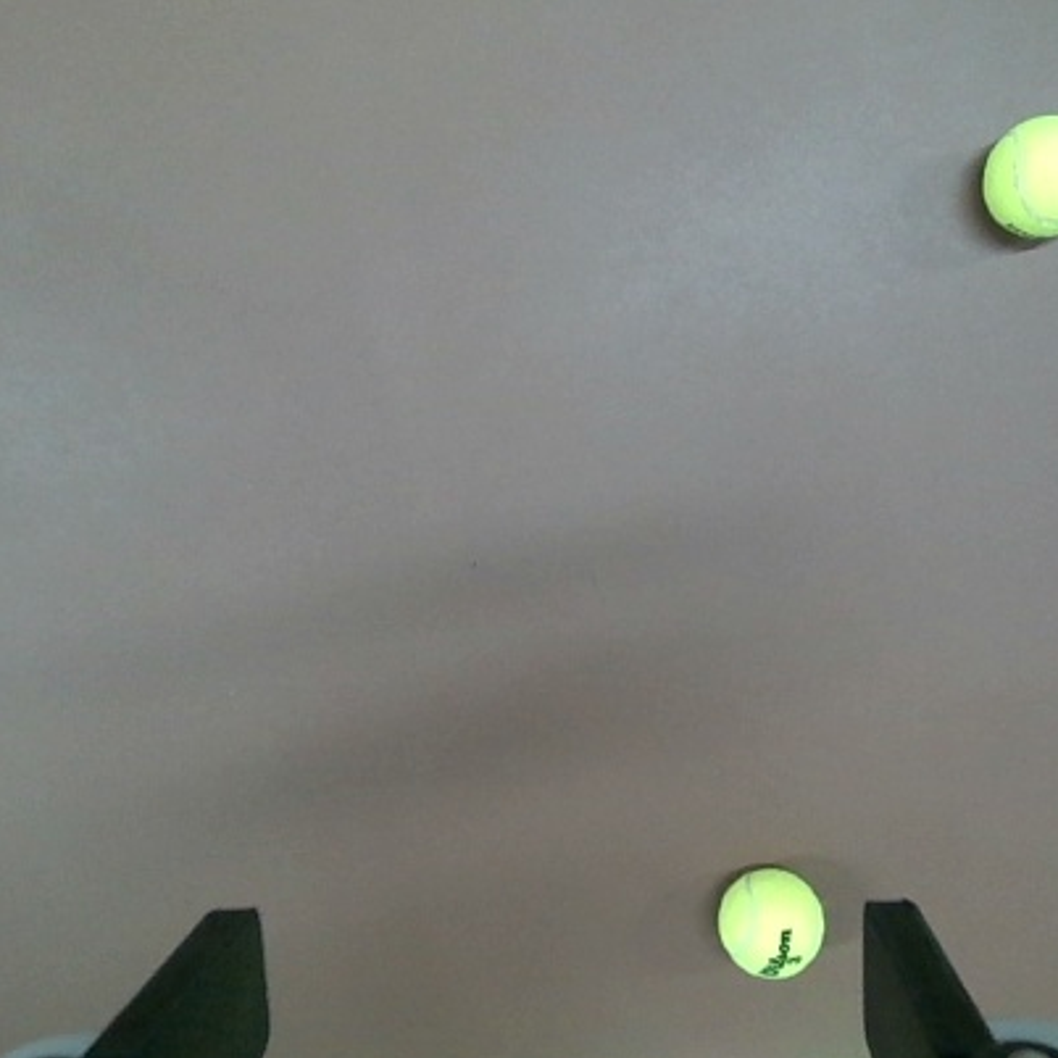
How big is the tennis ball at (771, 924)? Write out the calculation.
Physical size ≈ 6.6 cm
Edges: (771, 869), (771, 977)
Size in the image = 977 - 869 = 108 px
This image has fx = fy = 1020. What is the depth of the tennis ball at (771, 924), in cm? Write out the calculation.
Depth = focal length × physical size / size in the image = 1020 × 6.6 / 108 = 62.3 cm
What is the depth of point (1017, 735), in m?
0.66
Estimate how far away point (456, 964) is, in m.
0.71
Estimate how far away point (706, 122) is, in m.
0.60
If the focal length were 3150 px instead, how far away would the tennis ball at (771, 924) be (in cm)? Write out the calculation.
Depth = focal length × physical size / size in the image = 3150 × 6.6 / 108 = 192.5 cm
